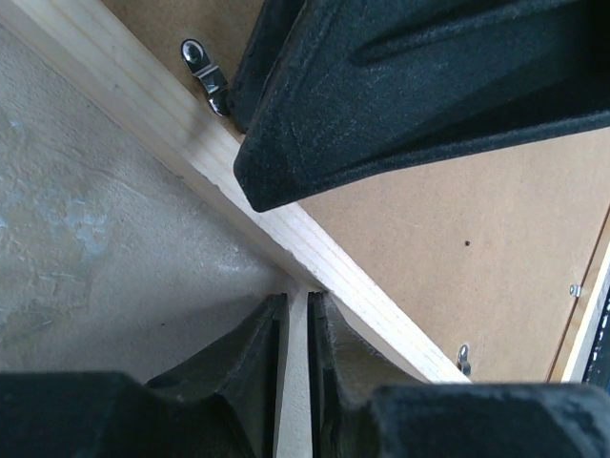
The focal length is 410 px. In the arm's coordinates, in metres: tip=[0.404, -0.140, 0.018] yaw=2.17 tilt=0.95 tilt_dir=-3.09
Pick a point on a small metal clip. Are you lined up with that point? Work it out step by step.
Small metal clip: at (205, 71)
Where the gripper would land, going straight down: (287, 298)
Offset right in the picture: about -0.036 m
Offset up in the picture: about 0.073 m
Picture right, in the arm's axes = (cos(yaw), sin(yaw)) = (cos(2.17), sin(2.17)) = (-0.564, 0.826)
Picture up, in the arm's axes = (-sin(yaw), cos(yaw)) = (-0.826, -0.564)
Move = offset right * picture right + offset up * picture up = -0.036 * (-0.564, 0.826) + 0.073 * (-0.826, -0.564) = (-0.040, -0.071) m
Target = tip + move = (0.404, -0.140) + (-0.040, -0.071) = (0.364, -0.211) m
Length of the move = sqrt((-0.040)^2 + (-0.071)^2) = 0.081 m
Lined up (within 0.02 m)? 0.081 >= 0.02, so no
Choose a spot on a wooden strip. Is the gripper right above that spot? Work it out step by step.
Wooden strip: at (71, 29)
Where the gripper would land, going straight down: (287, 298)
Offset right in the picture: about -0.070 m
Offset up in the picture: about 0.075 m
Picture right, in the arm's axes = (cos(yaw), sin(yaw)) = (cos(2.17), sin(2.17)) = (-0.564, 0.826)
Picture up, in the arm's axes = (-sin(yaw), cos(yaw)) = (-0.826, -0.564)
Move = offset right * picture right + offset up * picture up = -0.070 * (-0.564, 0.826) + 0.075 * (-0.826, -0.564) = (-0.022, -0.100) m
Target = tip + move = (0.404, -0.140) + (-0.022, -0.100) = (0.382, -0.240) m
Length of the move = sqrt((-0.022)^2 + (-0.100)^2) = 0.102 m
Lined up (within 0.02 m)? 0.102 >= 0.02, so no
